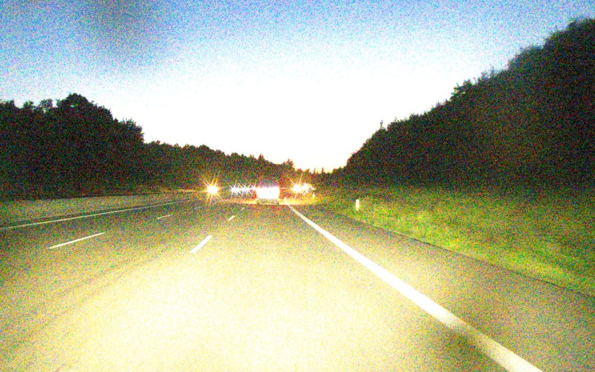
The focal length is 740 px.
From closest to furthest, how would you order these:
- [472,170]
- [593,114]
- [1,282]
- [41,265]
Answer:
[1,282] → [41,265] → [593,114] → [472,170]

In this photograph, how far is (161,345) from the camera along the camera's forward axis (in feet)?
23.2

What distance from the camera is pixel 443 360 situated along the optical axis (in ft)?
21.9

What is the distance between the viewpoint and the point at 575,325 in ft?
28.7

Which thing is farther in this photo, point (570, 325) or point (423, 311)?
point (423, 311)

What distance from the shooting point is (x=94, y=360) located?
20.9ft

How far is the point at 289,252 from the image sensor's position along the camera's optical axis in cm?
1760

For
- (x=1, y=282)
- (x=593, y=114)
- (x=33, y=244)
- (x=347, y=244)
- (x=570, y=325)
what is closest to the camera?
(x=570, y=325)

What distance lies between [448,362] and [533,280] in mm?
6982

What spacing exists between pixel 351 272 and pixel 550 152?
71.1ft

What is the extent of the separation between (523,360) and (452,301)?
3.51 m

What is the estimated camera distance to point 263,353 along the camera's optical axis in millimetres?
6799

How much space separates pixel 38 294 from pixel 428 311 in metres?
5.35

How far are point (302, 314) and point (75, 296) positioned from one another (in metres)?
3.30

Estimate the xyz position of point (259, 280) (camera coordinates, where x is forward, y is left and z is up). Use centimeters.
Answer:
(1225, 64, -149)

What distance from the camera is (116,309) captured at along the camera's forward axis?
8.93 meters

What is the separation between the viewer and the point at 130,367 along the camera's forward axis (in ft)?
20.3

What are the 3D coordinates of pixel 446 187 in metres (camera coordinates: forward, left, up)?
(39.88, -7.96, -0.09)

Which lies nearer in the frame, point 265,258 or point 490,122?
point 265,258

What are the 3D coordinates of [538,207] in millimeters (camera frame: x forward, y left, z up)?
(25179, -8132, -688)

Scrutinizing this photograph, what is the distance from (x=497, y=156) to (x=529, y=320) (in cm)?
3202

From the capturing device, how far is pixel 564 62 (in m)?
53.3

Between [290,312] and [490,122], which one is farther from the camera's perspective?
[490,122]
